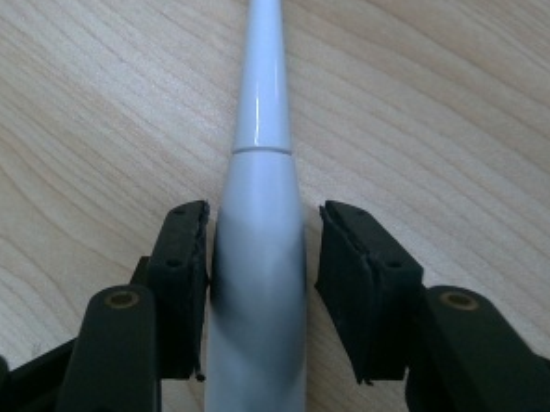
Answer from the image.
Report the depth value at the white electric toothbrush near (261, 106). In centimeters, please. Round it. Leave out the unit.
9
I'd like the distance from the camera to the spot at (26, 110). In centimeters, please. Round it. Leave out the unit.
11
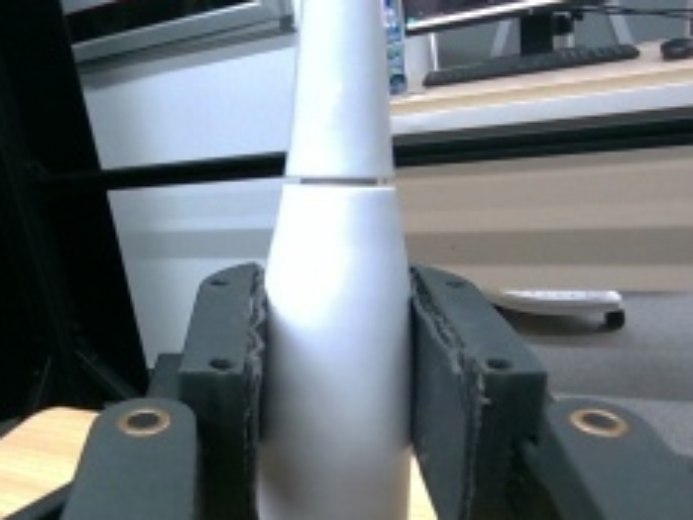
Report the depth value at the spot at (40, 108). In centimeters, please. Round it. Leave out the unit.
141
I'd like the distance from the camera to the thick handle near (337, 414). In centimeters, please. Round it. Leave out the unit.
10
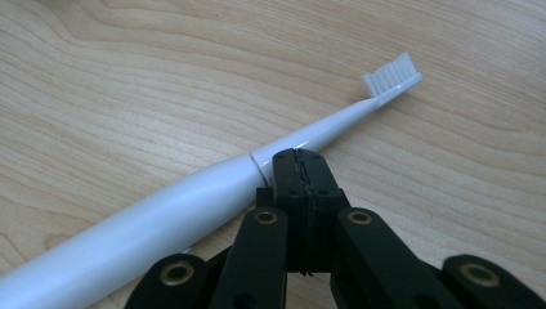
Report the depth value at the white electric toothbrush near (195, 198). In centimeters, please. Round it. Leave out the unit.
9
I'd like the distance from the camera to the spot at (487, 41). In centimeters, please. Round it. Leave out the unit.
14
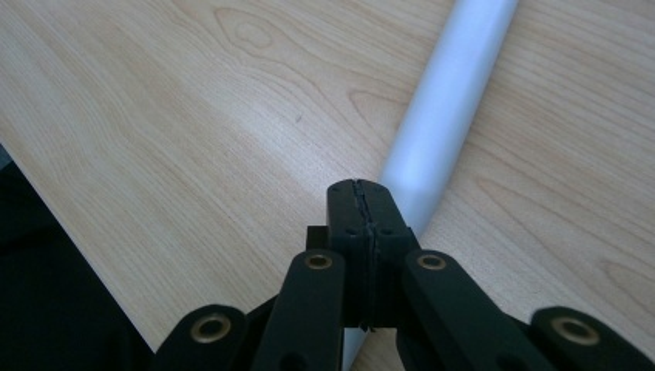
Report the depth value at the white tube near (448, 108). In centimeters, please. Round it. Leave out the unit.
13
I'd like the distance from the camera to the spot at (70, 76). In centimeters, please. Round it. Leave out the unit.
19
